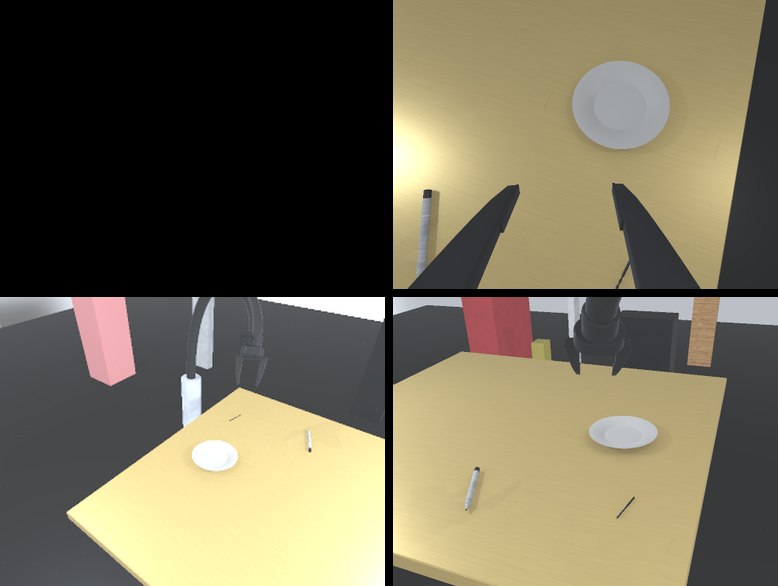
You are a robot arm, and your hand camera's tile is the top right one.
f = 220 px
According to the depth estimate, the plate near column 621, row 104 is 14 inches from the camera.
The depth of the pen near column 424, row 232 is 12 inches.
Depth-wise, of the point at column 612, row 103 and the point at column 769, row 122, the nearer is the point at column 612, row 103.
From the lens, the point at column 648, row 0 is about 16 inches away.
